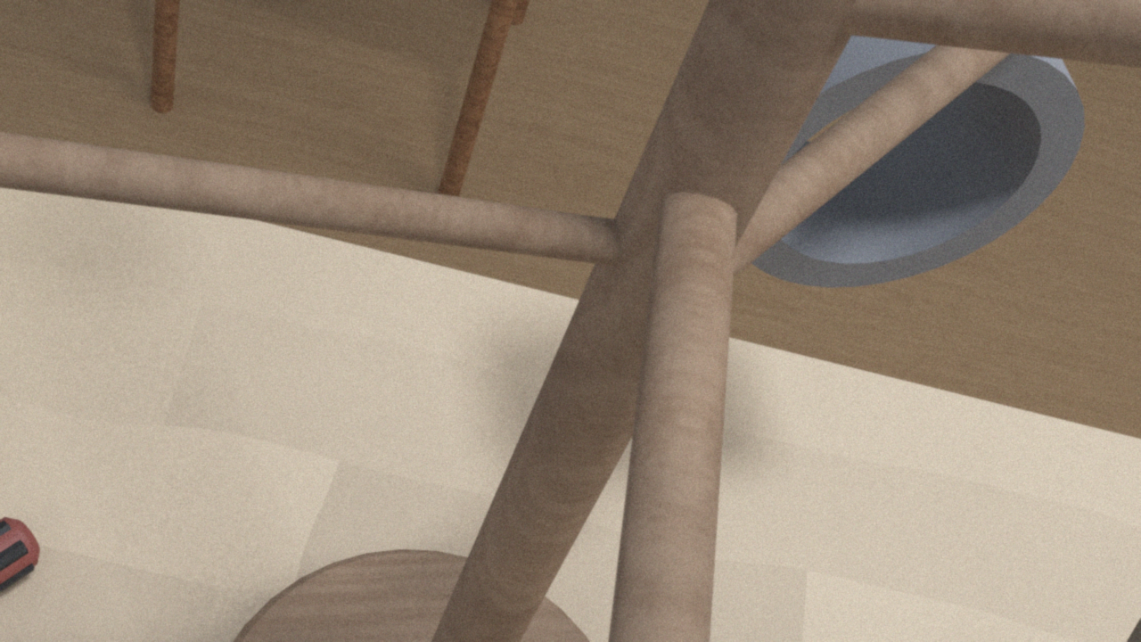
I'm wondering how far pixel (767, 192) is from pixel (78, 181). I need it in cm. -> 14.2cm
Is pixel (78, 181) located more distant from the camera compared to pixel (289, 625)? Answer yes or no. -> no
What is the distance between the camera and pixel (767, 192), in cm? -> 30.8cm
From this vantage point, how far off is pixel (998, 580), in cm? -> 59.2cm
